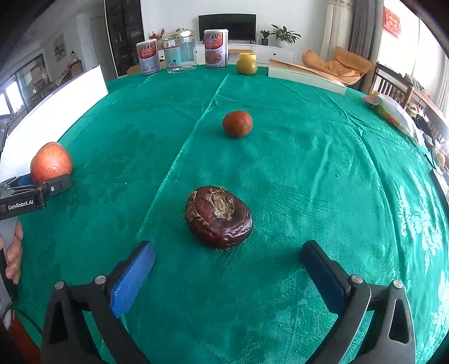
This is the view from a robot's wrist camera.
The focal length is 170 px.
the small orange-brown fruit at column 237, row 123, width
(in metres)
Approximately 0.033 m
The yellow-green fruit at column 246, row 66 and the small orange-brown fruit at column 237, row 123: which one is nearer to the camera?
The small orange-brown fruit
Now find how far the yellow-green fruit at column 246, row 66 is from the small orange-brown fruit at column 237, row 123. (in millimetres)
Approximately 283 mm
